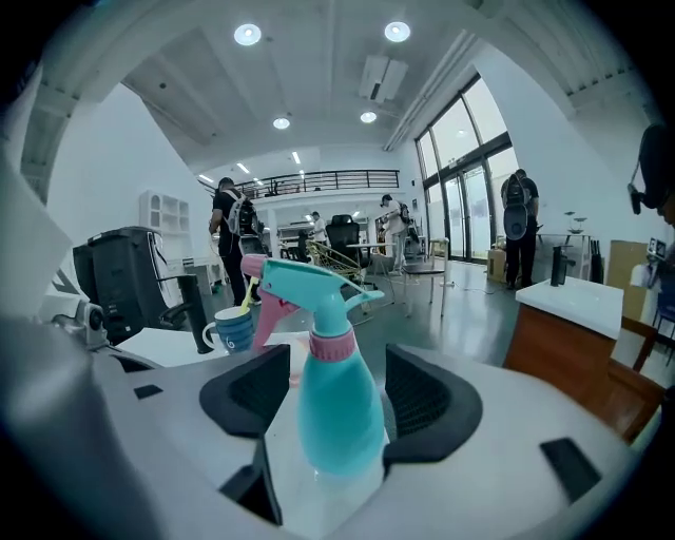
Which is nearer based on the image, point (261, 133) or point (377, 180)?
point (261, 133)

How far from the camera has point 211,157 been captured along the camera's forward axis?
403.5cm

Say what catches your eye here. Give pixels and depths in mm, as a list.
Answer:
- teal spray bottle [335, 406]: 90 mm

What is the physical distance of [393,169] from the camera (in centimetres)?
515.8

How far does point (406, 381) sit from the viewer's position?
66 mm

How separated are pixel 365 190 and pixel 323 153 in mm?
1997

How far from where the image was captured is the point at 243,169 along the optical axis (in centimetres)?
474.0

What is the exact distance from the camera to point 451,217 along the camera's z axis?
11.884 feet

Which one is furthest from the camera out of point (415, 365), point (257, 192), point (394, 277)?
point (257, 192)

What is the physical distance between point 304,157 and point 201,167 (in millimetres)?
3765

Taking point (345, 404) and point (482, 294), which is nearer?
point (345, 404)

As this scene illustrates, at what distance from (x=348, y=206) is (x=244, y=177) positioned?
13.233ft

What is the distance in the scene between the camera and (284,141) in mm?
4323

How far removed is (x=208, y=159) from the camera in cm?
404.5

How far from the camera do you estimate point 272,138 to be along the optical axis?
4.156 m

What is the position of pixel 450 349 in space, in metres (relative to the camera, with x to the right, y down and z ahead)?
(0.765, 0.549, 0.865)

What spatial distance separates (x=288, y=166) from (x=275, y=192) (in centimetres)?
106.9

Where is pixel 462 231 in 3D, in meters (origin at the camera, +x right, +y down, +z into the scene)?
(3.139, -0.899, 3.328)
